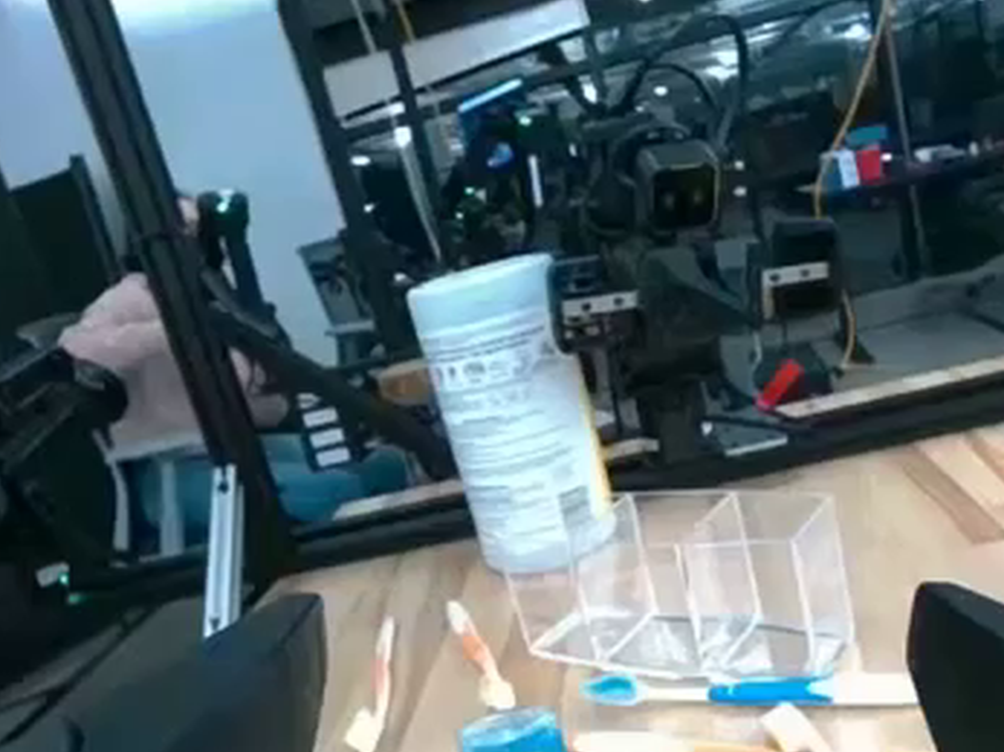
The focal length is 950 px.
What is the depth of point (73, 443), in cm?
93.4
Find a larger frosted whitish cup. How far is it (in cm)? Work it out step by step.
Location: (513, 415)
Opposite edges: (475, 266), (557, 567)
Span in the image = √((557 − 475)² + (567 − 266)²) = 312 px
Actual span ≈ 21.5 cm
Depth = focal length × actual span / span in the image = 950 × 21.5 / 312 = 65.5 cm
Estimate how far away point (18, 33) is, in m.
3.366
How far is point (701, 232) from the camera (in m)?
0.575
